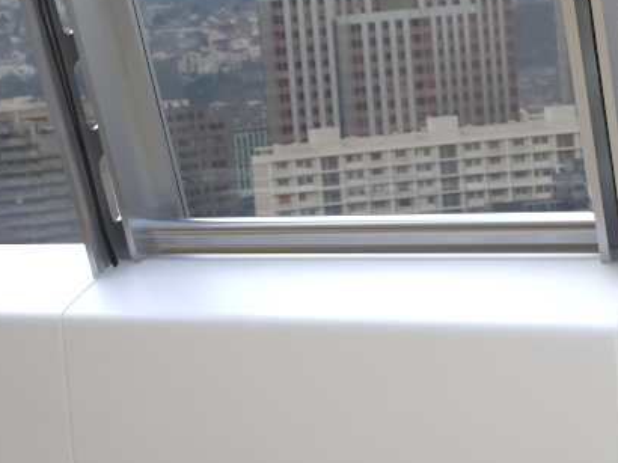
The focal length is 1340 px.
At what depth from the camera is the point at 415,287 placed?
3464mm

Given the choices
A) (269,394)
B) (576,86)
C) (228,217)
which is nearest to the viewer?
(576,86)

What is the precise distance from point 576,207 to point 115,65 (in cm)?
136

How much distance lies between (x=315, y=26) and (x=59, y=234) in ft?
4.00

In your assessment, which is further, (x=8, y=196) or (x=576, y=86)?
(x=8, y=196)

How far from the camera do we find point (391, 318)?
3.34 m

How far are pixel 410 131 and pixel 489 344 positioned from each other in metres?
0.72

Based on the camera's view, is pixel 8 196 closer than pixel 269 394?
No

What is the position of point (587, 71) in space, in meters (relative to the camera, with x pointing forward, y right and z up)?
(3.20, 0.66, 0.38)

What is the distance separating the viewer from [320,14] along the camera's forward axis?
3622 mm

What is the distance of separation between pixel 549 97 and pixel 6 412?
1.77m

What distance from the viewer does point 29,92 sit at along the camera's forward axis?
412cm

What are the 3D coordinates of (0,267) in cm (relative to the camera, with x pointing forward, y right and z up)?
(413, -96, -11)

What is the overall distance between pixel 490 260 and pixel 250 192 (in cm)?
81

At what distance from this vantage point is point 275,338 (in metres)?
3.47

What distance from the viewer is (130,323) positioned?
12.0ft

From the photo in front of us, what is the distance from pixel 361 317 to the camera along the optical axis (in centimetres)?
338

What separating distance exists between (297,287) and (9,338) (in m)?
0.87

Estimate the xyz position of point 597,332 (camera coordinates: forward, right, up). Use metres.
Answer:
(3.12, 0.66, -0.23)

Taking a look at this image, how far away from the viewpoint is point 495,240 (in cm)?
353

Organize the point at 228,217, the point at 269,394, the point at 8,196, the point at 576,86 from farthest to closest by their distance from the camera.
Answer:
the point at 8,196 → the point at 228,217 → the point at 269,394 → the point at 576,86

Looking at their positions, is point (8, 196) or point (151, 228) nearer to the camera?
point (151, 228)

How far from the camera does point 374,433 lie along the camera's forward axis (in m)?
3.39
